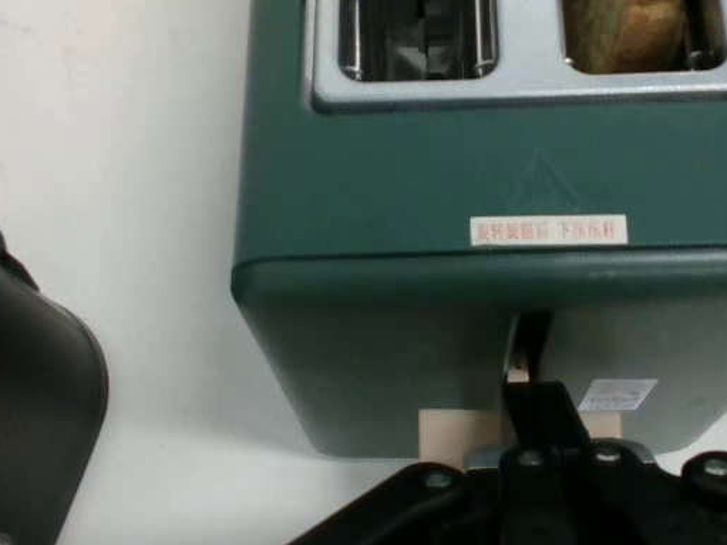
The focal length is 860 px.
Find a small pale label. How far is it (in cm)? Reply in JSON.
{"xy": [576, 229], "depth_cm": 16.7}
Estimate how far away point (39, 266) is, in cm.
34.9
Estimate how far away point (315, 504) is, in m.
0.309
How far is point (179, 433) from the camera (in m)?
0.321
